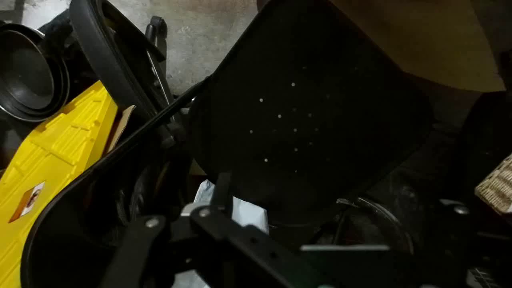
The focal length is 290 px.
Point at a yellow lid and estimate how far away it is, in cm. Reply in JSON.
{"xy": [60, 148], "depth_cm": 79.8}
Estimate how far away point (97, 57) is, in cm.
73.6
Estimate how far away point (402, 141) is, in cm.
56.1
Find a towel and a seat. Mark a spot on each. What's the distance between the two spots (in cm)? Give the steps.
Towel: at (249, 214), depth ~ 62.3 cm
Seat: at (320, 104), depth ~ 57.1 cm
Offset in the image plane ~ 26.6 cm
Depth offset = 62.3 - 57.1 = 5.2 cm
Distance = sqrt(offset in the image plane**2 + depth offset**2) = sqrt(26.6**2 + 5.2**2) = 27.1 cm
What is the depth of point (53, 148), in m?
0.820
